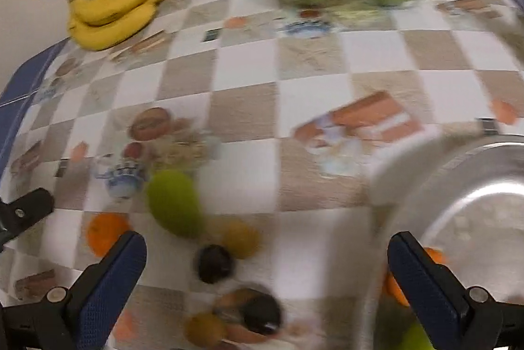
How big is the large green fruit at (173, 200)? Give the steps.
Real span ≈ 4.9 cm
Edge pixels: (165, 169), (182, 236)
Apparent span = √((182 − 165)² + (236 − 169)²) = 69 px
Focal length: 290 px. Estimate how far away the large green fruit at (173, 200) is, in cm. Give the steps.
Depth = focal length × real span / apparent span = 290 × 4.9 / 69 = 20.6 cm
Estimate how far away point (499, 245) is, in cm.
14.4
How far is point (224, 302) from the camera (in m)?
0.18
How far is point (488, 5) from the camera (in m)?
0.25
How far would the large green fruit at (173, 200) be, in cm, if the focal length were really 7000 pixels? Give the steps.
Depth = focal length × real span / apparent span = 7000 × 4.9 / 69 = 497.1 cm
